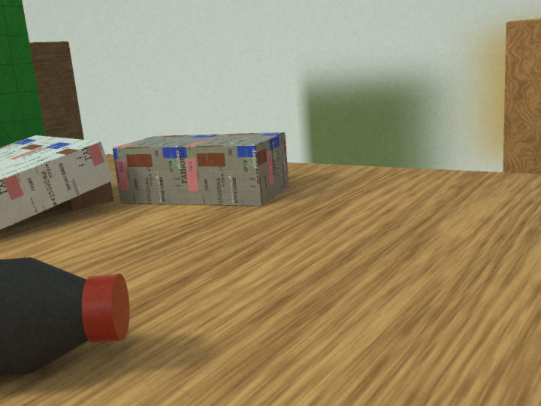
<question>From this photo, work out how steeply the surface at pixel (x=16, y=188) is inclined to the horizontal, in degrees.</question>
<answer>90</answer>
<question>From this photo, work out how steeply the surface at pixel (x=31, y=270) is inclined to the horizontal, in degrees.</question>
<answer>28</answer>
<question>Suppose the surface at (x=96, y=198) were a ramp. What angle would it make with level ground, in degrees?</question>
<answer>90</answer>
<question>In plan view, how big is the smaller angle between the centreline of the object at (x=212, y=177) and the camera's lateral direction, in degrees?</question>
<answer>21</answer>
